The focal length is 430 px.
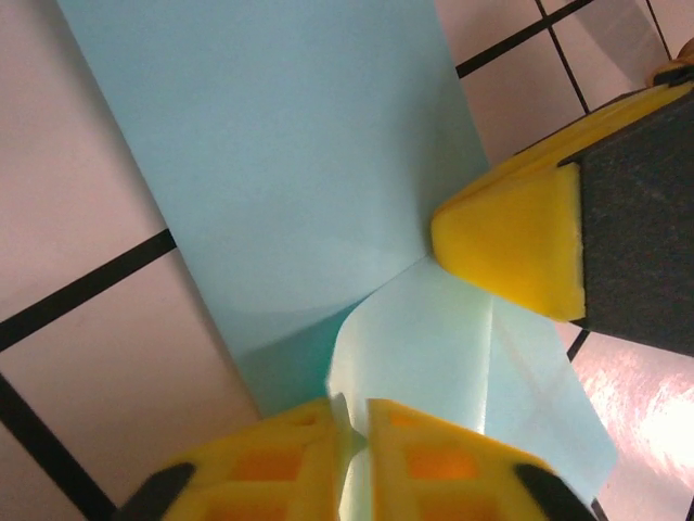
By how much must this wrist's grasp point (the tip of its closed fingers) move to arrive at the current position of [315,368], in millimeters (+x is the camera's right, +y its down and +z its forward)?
(-8, -11, 2)

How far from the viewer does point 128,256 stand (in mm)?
79

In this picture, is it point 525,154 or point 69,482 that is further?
point 525,154

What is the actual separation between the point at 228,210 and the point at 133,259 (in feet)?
0.069

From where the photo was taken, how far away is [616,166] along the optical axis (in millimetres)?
80

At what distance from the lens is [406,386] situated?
10.9 centimetres

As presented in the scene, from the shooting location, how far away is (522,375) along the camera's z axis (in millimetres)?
132

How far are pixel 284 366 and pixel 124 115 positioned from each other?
0.195 ft

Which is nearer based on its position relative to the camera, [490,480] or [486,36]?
[490,480]

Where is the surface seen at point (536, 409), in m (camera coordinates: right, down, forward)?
(0.060, 0.046, 0.134)

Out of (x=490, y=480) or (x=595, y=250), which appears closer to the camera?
(x=490, y=480)

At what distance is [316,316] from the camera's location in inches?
3.85

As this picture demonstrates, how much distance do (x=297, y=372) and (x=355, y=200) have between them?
0.144 ft

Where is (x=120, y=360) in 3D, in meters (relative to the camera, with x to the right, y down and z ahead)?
(-0.040, 0.018, 0.076)

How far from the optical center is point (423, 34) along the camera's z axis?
0.420ft

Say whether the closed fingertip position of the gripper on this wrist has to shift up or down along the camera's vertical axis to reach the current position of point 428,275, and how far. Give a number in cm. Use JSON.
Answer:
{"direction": "up", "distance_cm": 3.1}

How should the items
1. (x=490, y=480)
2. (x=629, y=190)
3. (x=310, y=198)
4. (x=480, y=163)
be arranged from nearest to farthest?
(x=490, y=480) → (x=629, y=190) → (x=310, y=198) → (x=480, y=163)

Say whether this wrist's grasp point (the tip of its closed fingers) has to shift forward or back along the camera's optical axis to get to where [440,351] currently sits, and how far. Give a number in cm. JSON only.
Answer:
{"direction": "forward", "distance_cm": 2.2}

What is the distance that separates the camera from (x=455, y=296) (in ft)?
0.395

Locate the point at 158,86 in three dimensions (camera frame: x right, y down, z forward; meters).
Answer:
(-0.037, -0.036, 0.086)

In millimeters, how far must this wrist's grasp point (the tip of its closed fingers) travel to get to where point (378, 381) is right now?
14

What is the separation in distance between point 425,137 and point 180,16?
6.9 centimetres

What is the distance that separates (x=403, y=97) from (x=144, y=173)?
0.073m

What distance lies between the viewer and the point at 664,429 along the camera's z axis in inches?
6.87

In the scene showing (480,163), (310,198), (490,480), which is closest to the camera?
(490,480)

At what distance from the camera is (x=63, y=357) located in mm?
72

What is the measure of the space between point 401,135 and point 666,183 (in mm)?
63
